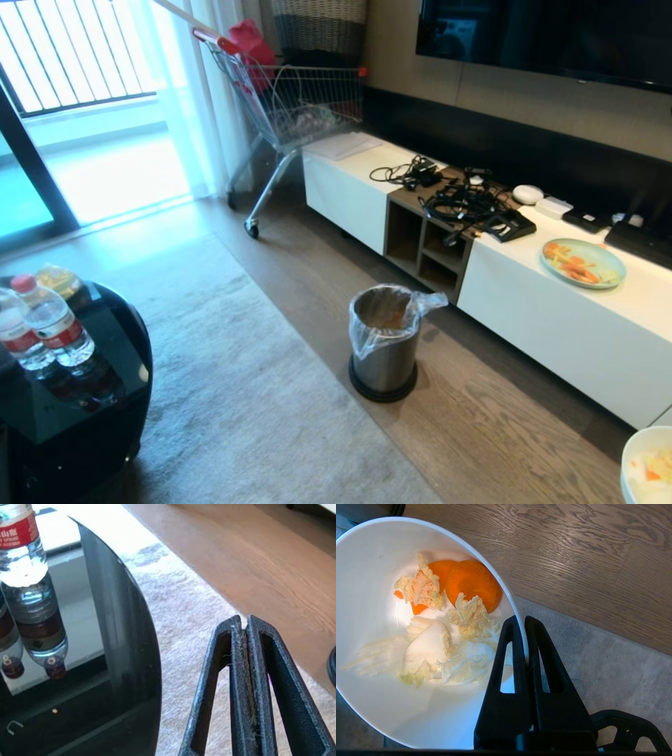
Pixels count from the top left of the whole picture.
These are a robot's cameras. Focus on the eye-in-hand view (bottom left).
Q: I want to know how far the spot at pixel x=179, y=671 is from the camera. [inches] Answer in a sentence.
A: Relative to the camera, the spot at pixel x=179, y=671 sits at a depth of 41.3 inches.
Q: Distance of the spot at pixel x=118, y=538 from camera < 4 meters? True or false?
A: true
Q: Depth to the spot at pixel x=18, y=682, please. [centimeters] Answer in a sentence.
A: From the lens, the spot at pixel x=18, y=682 is about 46.8 centimeters away.
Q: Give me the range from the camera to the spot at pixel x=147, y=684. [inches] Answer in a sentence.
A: The spot at pixel x=147, y=684 sits 18.0 inches from the camera.
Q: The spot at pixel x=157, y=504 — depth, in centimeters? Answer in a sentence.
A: The spot at pixel x=157, y=504 has a depth from the camera of 163.7 centimeters.
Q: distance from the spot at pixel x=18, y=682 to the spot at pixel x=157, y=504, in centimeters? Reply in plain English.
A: Straight-line distance, the spot at pixel x=18, y=682 to the spot at pixel x=157, y=504: 128.3 centimeters.
